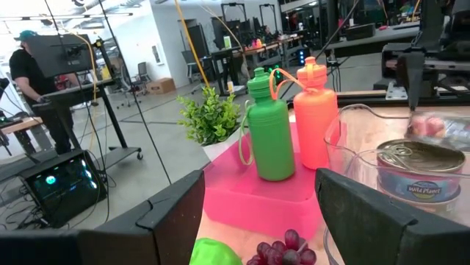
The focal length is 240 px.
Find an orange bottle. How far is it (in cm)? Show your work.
Position in the image: (316, 116)
Endpoints: (295, 115), (338, 110)
Apparent size = sqrt((338 - 295)^2 + (115 - 110)^2) = 43 px
True size: about 7.0 cm
Distance = focal length * true size / apparent size = 240 * 7.0 / 43 = 39.1 cm
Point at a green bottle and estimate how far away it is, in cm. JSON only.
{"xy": [271, 126], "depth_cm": 38.8}
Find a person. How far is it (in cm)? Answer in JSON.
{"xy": [26, 87], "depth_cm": 221.4}
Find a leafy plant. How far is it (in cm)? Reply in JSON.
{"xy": [209, 117], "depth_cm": 44.6}
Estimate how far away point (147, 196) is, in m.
2.094
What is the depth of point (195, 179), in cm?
9.3
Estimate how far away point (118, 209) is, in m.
2.000
